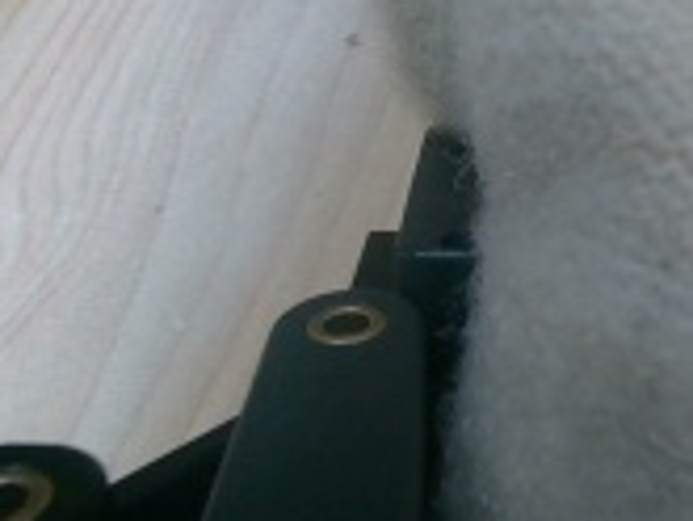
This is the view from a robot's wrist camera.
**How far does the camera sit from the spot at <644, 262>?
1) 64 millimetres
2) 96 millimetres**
1)

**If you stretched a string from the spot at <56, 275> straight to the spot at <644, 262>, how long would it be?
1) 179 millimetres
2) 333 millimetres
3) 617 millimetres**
1)

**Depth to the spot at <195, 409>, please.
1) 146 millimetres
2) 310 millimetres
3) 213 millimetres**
3)

